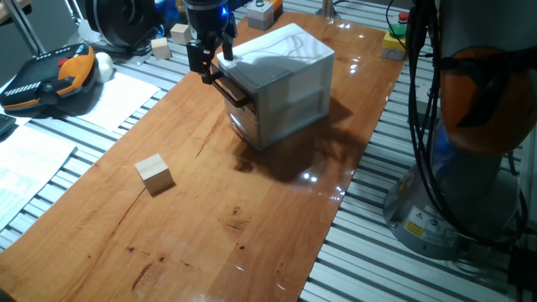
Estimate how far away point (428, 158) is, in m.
0.689
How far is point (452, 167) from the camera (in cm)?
66.0
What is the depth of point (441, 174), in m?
0.666
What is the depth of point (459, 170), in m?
0.655
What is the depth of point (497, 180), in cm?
64.6
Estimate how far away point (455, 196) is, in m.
0.656
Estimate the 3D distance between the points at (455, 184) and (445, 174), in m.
0.022
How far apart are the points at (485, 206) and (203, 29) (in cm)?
59.0
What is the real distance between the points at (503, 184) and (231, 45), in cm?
58.2
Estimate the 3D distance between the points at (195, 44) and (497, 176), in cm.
58.0
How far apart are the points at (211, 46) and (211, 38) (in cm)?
1.6
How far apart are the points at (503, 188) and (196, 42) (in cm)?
60.1
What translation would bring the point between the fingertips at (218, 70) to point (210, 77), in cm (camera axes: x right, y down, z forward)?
-1.1, 2.5, -4.4
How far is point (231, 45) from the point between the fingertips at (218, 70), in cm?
5.8
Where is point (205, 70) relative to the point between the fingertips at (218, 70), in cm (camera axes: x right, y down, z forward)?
-1.7, 1.5, -6.4
